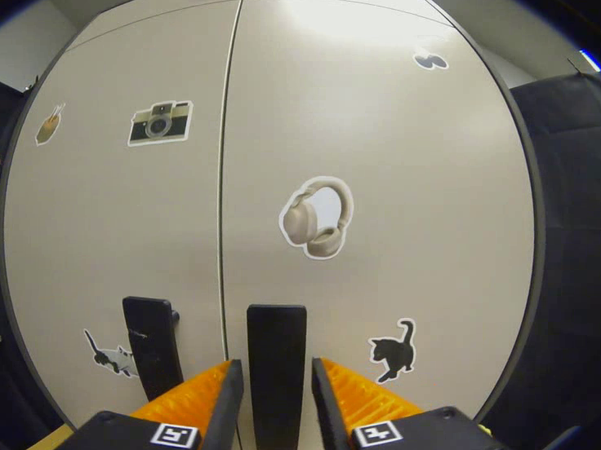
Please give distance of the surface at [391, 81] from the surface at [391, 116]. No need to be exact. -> approximately 0.04 m
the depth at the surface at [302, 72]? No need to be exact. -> approximately 0.18 m
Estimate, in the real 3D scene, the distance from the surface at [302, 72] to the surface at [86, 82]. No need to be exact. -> approximately 0.26 m
